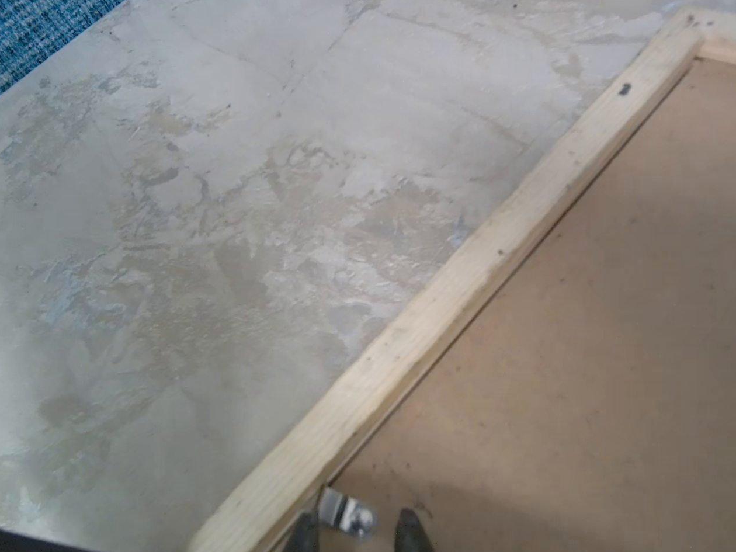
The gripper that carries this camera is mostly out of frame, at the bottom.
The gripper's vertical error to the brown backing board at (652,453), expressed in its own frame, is 1.3 cm up.
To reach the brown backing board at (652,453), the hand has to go right.
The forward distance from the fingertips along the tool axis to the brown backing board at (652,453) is 1.2 cm.
